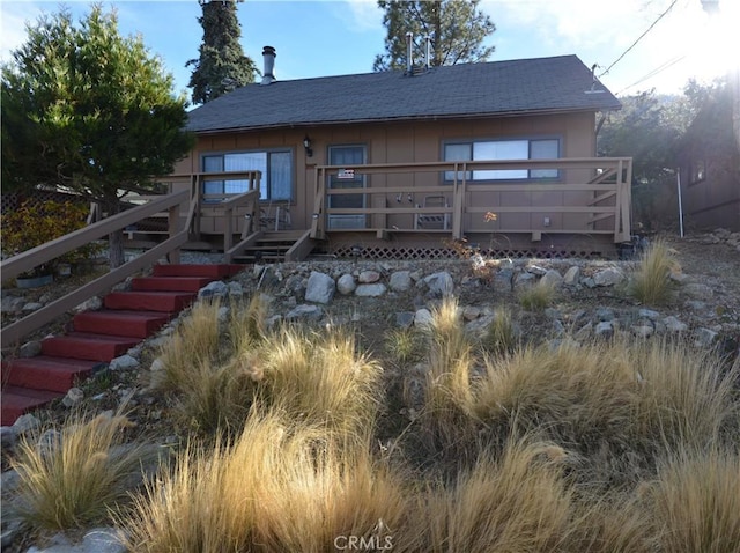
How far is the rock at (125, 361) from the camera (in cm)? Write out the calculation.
Edge pixels: (108, 368), (138, 360)
True size: about 28.9 cm
Size in the image = sqrt((138 - 108)^2 + (368 - 360)^2) = 31 px
Focal length: about 460 px
Distance = focal length * true size / size in the image = 460 * 28.9 / 31 = 428.8 cm
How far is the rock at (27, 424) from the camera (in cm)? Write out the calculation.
Edge pixels: (12, 427), (39, 418)
True size: about 22.3 cm
Size in the image = sqrt((39 - 12)^2 + (427 - 418)^2) = 28 px
Distance = focal length * true size / size in the image = 460 * 22.3 / 28 = 366.4 cm
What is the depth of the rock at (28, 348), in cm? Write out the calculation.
Edge pixels: (18, 352), (41, 345)
True size: about 24.9 cm
Size in the image = sqrt((41 - 18)^2 + (352 - 345)^2) = 24 px
Distance = focal length * true size / size in the image = 460 * 24.9 / 24 = 477.2 cm
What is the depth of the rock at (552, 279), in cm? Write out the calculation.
Edge pixels: (540, 279), (562, 279)
True size: about 25.3 cm
Size in the image = 562 - 540 = 22 px
Distance = focal length * true size / size in the image = 460 * 25.3 / 22 = 529.0 cm
